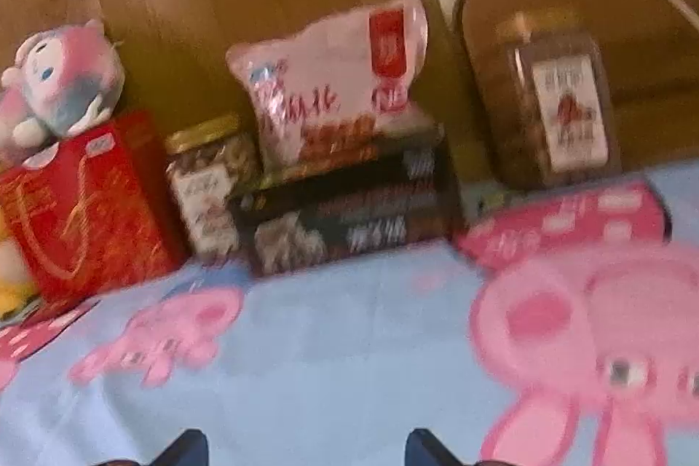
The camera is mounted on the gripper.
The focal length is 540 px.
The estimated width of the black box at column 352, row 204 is 8cm.
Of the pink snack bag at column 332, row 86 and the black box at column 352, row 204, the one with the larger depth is the pink snack bag.
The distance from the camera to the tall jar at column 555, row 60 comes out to 41cm.
